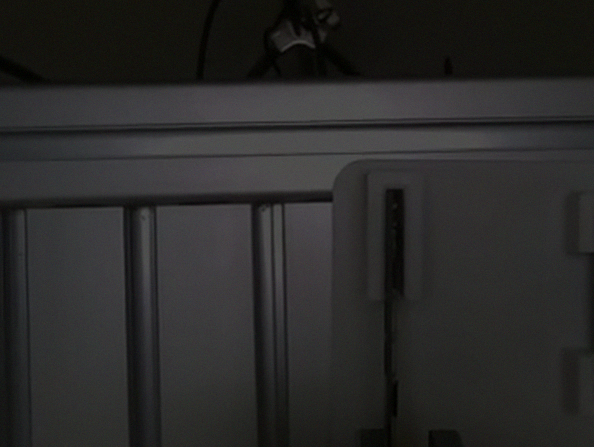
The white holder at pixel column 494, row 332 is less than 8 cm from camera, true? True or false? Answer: false
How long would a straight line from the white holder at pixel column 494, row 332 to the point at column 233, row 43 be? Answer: 94.4 cm
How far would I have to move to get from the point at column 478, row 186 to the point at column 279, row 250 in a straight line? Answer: 6.4 cm
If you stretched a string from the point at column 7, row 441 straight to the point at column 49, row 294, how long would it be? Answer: 4.7 cm
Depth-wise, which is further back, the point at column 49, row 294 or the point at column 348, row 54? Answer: the point at column 348, row 54
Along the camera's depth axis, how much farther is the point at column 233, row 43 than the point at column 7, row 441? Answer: 85.1 cm
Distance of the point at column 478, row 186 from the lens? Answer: 19.0 cm
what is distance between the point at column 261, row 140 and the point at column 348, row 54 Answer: 88.9 cm
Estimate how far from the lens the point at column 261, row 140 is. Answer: 20.4 cm
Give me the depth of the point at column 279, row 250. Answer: 20.3 cm
